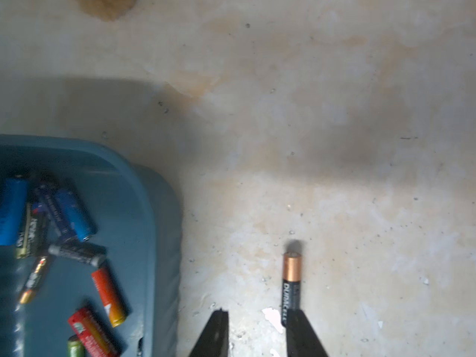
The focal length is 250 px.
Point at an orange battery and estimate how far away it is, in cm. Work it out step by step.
Location: (100, 275)
Edge pixels: (98, 269), (120, 324)
Size in the image = sqrt((120 - 98)^2 + (324 - 269)^2) = 59 px
True size ≈ 4.3 cm
Distance from the camera = focal length * true size / size in the image = 250 * 4.3 / 59 = 18.2 cm
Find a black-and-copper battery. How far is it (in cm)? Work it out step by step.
Location: (38, 272)
Edge pixels: (24, 303), (47, 254)
Size in the image = sqrt((47 - 24)^2 + (303 - 254)^2) = 54 px
True size ≈ 4.1 cm
Distance from the camera = focal length * true size / size in the image = 250 * 4.1 / 54 = 19.0 cm
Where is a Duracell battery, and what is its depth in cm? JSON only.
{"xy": [292, 258], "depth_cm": 17.7}
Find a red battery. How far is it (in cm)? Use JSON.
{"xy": [98, 344], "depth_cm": 19.2}
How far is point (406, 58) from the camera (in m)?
0.181
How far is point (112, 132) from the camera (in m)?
0.204
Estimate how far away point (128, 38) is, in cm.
20.1
